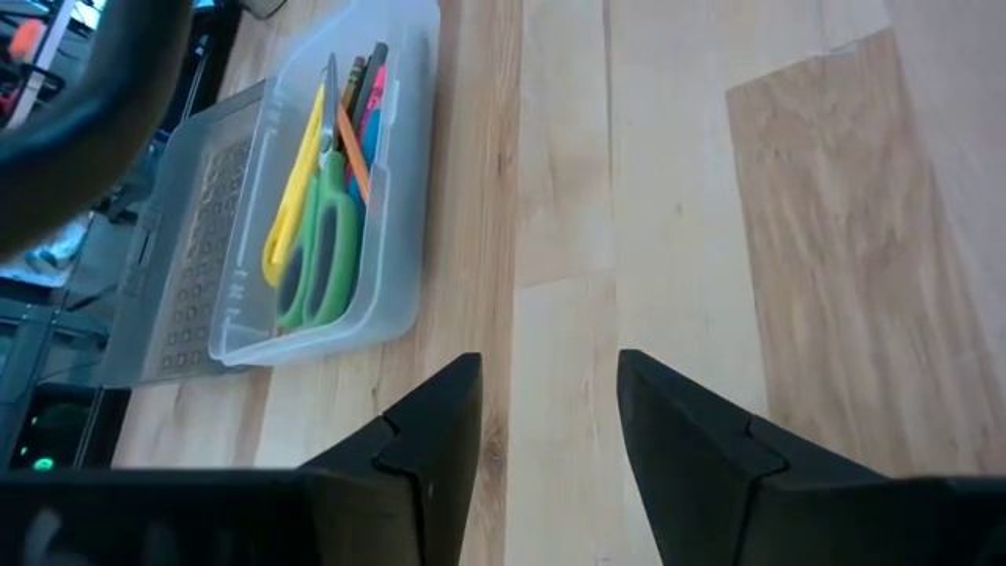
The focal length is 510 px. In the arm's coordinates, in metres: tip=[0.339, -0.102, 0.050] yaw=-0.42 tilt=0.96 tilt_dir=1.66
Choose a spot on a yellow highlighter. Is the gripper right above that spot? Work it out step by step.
Yellow highlighter: pixel (285, 228)
Spot straight below the gripper: (656, 422)
Error right in the image ≈ -0.197 m
Error up in the image ≈ 0.130 m
Image right, in the arm's axes = (cos(yaw), sin(yaw)) = (cos(-0.42), sin(-0.42)) = (0.913, -0.408)
Image up, in the arm's axes = (-sin(yaw), cos(yaw)) = (0.408, 0.913)
Move = error right × image right + error up × image up = -0.197 × (0.913, -0.408) + 0.130 × (0.408, 0.913) = (-0.127, 0.199) m
Target = tip + move = (0.339, -0.102) + (-0.127, 0.199) = (0.212, 0.097) m
Length of the move = √((-0.127)² + 0.199²) = 0.236 m
Lined up (within 0.02 m)? 0.236 ≥ 0.02, so no
